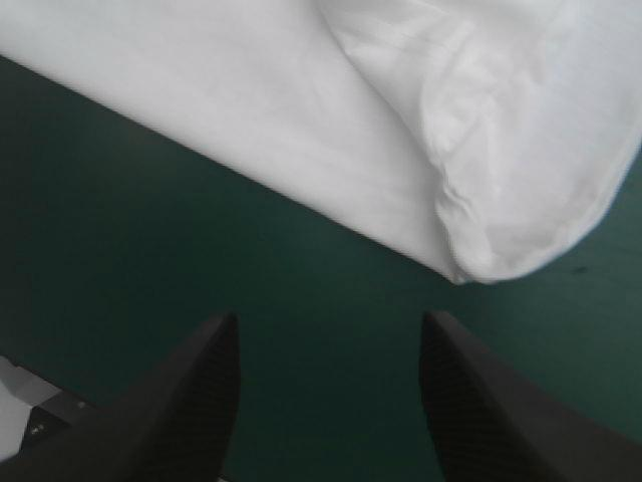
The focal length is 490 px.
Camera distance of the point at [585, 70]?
Approx. 8.1 inches
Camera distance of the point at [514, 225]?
Approx. 8.7 inches
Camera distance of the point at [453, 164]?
Approx. 8.8 inches
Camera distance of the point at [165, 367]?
Approx. 3.6 inches
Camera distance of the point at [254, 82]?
Approx. 9.4 inches
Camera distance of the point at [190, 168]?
Approx. 10.0 inches
